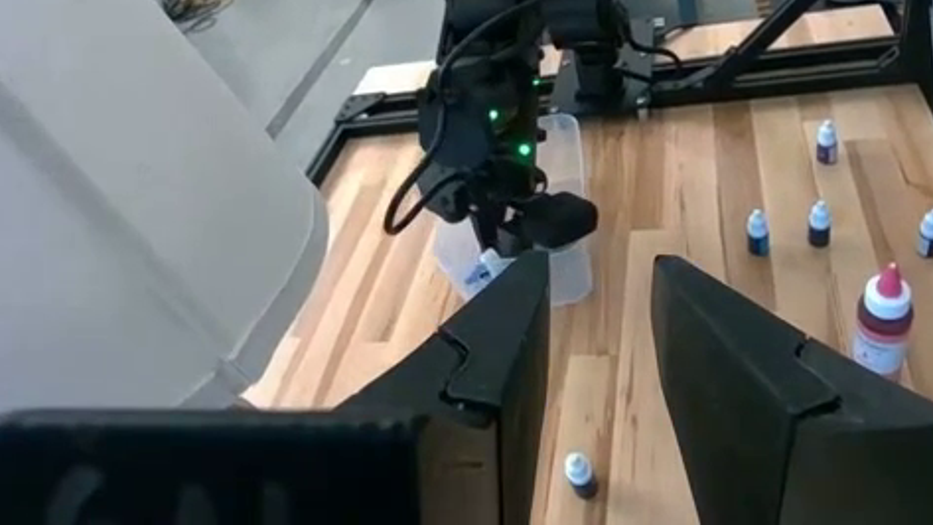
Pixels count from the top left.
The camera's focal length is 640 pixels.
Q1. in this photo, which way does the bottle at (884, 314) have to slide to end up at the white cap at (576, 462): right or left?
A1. Left

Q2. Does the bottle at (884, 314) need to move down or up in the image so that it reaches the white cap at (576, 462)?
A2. Down

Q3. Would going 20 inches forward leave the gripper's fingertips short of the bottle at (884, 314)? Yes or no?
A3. No

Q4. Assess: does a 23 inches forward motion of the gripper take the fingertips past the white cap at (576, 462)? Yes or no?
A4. Yes

